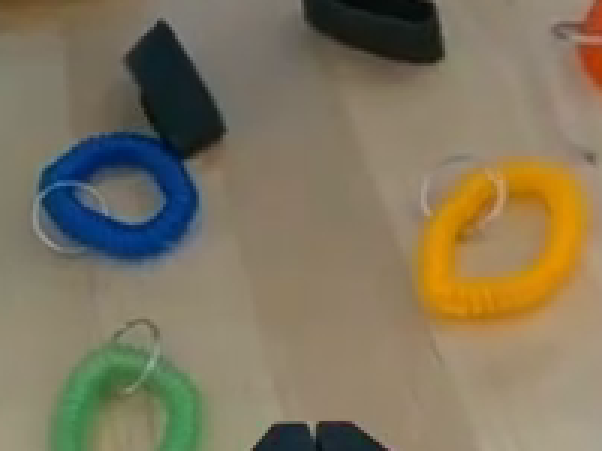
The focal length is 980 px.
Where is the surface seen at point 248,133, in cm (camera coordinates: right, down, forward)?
(-1.9, -3.1, 33.8)

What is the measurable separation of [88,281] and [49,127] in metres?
0.077

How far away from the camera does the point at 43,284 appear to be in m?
0.308

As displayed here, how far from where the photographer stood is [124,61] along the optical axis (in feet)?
1.224

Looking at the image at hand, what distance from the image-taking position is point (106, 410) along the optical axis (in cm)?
27.4

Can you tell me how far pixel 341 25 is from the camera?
0.354m

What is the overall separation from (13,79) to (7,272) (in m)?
0.097

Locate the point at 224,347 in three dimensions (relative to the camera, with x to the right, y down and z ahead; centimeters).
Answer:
(-2.3, 3.6, 28.3)

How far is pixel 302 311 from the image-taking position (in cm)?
28.8

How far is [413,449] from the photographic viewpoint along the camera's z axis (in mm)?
255

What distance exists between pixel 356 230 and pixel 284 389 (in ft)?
0.196

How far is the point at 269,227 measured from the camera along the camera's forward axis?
12.23 inches

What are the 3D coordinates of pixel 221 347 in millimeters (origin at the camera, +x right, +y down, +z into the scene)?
(-24, 36, 283)

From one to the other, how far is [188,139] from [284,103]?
0.125 ft

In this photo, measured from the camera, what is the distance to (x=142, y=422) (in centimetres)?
27.0

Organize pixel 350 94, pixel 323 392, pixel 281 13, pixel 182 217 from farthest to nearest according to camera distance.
pixel 281 13, pixel 350 94, pixel 182 217, pixel 323 392

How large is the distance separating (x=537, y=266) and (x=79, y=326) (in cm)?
13.6

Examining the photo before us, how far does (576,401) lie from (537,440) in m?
0.016

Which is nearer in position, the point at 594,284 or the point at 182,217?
the point at 594,284

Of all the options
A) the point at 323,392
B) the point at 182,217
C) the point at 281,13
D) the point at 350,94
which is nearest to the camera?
the point at 323,392

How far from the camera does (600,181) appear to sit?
0.305 meters

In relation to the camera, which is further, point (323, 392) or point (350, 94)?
point (350, 94)

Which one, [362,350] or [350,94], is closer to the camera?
[362,350]
